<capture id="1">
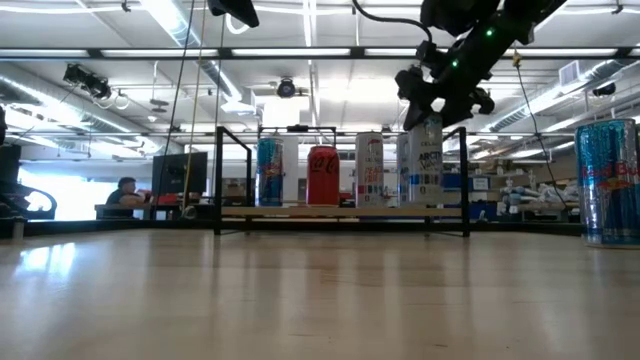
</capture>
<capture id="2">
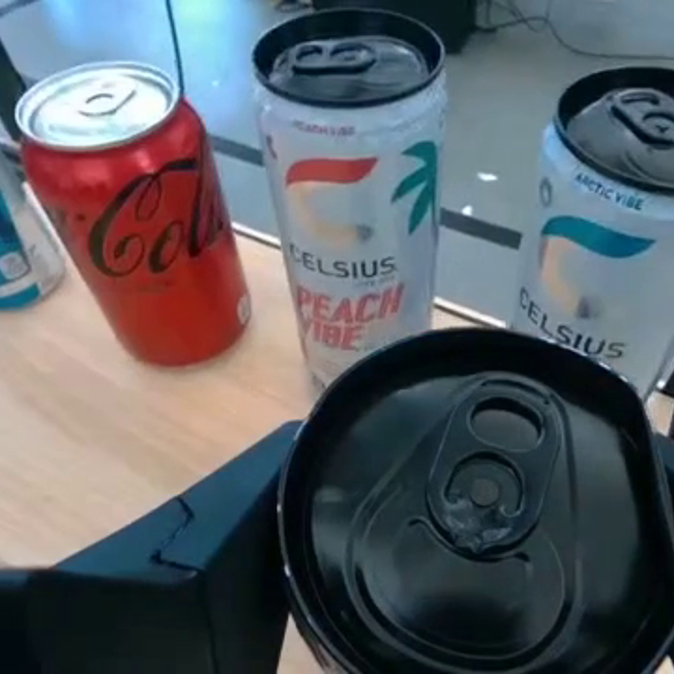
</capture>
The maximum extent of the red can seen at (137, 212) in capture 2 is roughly 13 cm.
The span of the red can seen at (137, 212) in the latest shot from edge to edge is 6 cm.
